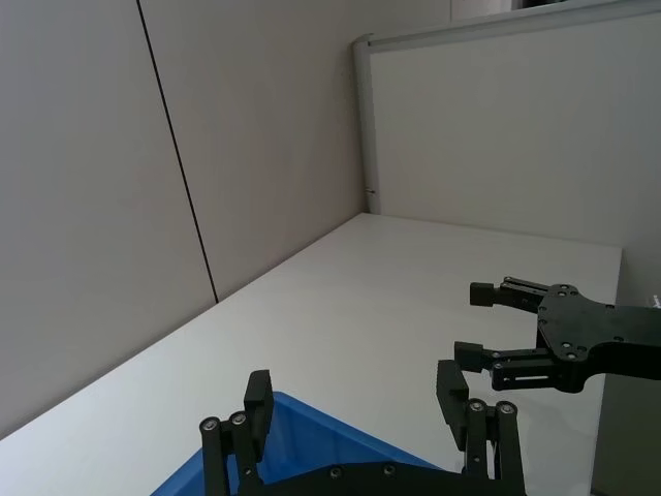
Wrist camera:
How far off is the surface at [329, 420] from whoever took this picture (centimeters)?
30.1 cm.
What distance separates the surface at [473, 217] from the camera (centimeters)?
77.5 cm.
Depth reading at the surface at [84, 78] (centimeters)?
42.6 cm.
